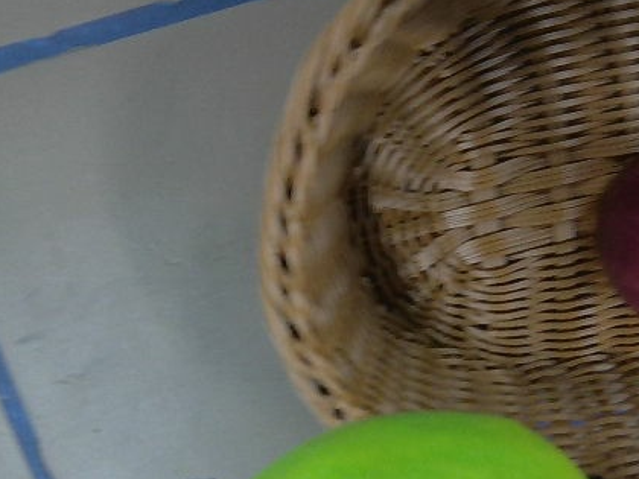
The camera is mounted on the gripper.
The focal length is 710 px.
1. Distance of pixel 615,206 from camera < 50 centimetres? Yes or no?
yes
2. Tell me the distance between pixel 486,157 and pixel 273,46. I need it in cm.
around 10.0 centimetres
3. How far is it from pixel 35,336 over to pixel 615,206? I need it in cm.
around 25.7 centimetres
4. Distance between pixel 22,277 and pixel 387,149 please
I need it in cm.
around 17.0 centimetres
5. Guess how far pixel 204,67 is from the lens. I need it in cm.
around 29.6 centimetres
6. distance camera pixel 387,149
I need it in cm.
around 29.6 centimetres
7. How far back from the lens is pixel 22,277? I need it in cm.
around 31.7 centimetres
